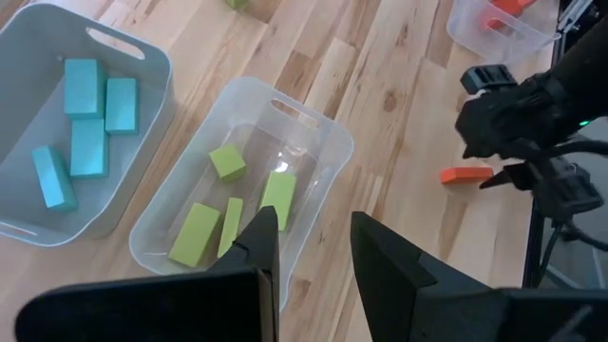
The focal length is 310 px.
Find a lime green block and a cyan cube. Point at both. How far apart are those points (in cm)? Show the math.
Lime green block: pixel (191, 243), depth ≈ 31.2 cm
Cyan cube: pixel (85, 71), depth ≈ 31.6 cm
Difference in the image plane ≈ 20.9 cm
Depth difference = 31.6 - 31.2 = 0.4 cm
Straight-line distance = √(difference in the image plane² + depth difference²) = √(20.9² + 0.4²) = 20.9 cm
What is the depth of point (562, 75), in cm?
25.5
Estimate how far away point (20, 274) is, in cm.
29.0
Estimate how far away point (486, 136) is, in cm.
27.6
